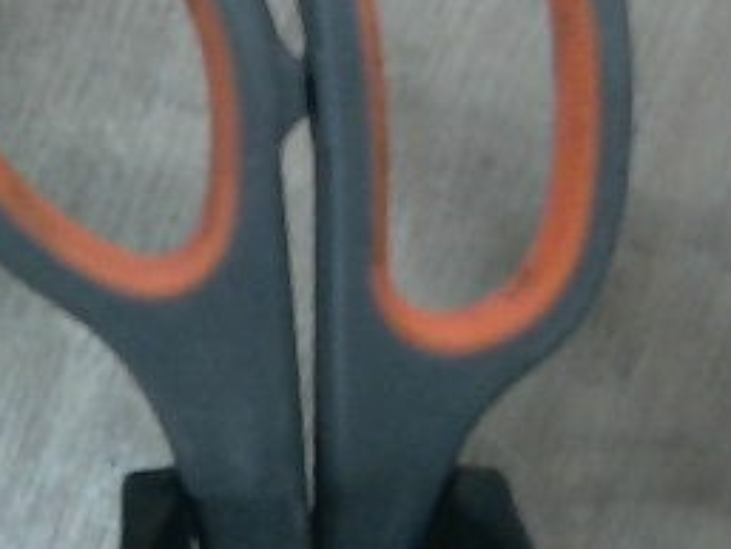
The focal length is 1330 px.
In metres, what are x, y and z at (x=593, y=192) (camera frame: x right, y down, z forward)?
(0.026, -0.010, 0.157)

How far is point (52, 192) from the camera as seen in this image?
186 millimetres

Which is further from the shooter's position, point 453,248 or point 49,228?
point 453,248

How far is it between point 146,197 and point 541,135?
0.183 feet

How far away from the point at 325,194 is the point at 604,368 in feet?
0.219

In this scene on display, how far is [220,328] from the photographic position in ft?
0.449

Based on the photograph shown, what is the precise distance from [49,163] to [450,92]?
5.7cm

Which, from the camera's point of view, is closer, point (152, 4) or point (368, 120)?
point (368, 120)

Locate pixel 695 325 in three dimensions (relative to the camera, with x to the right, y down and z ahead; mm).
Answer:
(45, 7, 189)

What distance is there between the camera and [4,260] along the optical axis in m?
0.132

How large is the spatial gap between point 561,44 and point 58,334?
0.264 feet

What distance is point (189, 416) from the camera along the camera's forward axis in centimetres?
13.9

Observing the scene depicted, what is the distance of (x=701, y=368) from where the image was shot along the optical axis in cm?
19.0

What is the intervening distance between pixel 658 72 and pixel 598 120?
0.100 feet

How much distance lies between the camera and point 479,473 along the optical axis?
15.6 cm

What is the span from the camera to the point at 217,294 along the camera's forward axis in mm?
136

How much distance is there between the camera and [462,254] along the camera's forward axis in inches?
7.39

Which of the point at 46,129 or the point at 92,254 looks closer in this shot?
the point at 92,254

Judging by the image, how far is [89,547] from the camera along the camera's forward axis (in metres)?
0.190

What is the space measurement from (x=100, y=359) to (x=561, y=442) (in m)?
0.066

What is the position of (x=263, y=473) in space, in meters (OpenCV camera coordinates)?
(-0.011, 0.021, 0.142)
